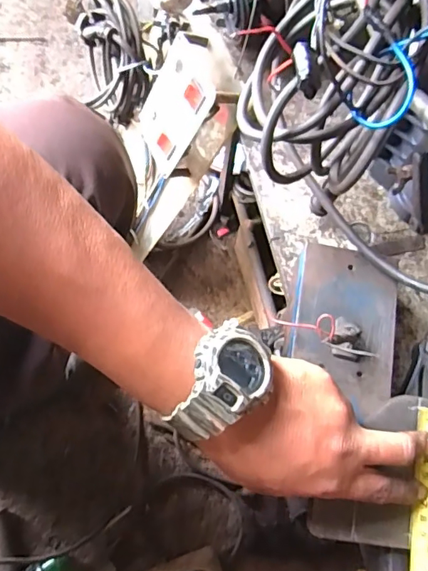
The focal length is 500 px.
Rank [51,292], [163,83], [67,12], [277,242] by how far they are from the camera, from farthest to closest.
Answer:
[67,12], [163,83], [277,242], [51,292]

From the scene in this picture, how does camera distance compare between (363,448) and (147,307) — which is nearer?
(147,307)

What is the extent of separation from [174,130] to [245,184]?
193 mm

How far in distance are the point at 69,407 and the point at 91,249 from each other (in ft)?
1.63

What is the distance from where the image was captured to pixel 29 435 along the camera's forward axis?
676 mm

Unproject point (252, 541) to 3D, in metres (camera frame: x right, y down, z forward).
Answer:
(0.050, 0.336, 0.644)

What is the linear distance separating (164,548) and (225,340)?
496 millimetres

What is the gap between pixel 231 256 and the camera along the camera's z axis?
0.80 m

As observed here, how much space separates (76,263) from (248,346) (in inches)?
4.39

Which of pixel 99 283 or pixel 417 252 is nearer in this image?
pixel 99 283

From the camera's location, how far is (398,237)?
494mm

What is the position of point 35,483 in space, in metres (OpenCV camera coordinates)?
(-0.248, 0.275, 0.672)

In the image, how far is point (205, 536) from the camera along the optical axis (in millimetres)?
666

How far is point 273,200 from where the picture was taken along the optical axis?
0.50 metres

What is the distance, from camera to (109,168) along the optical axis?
0.34m

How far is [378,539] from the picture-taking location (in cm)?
35.4

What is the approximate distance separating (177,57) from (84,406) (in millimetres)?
476

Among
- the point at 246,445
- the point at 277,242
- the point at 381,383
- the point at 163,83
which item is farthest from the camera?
the point at 163,83

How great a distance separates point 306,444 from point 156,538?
0.45 m

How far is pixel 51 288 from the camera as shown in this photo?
0.26m

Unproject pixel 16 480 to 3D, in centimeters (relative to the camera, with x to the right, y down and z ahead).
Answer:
(-27.4, 27.0, 66.9)

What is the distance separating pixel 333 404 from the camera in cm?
31.8

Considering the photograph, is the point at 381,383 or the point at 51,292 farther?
the point at 381,383
